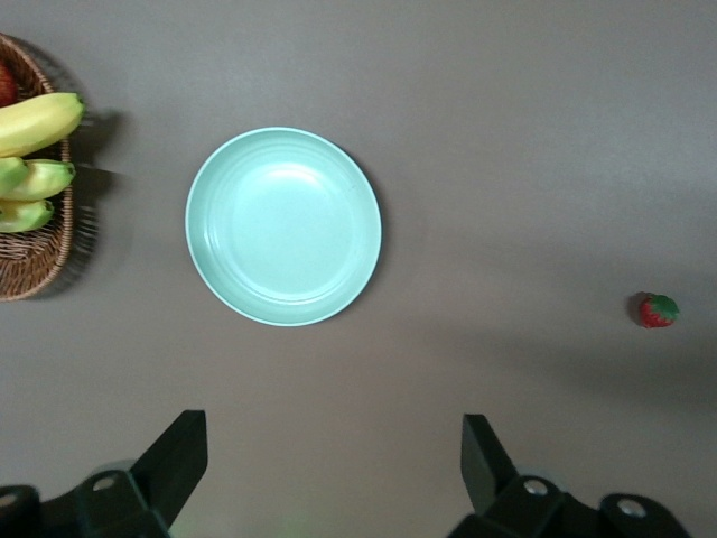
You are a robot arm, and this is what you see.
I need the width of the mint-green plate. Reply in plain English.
Width-wise, the mint-green plate comes in at 7.8 in.
